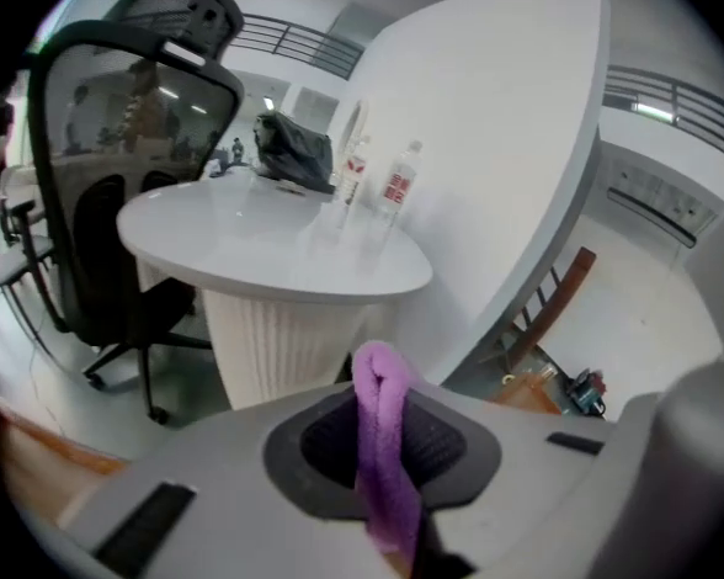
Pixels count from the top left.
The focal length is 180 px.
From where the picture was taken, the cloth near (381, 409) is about 8.3 centimetres away.
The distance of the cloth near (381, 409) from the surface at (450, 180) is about 58.6 centimetres.
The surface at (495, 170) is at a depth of 33.1 centimetres.
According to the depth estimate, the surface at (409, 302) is 57.2 centimetres from the camera.
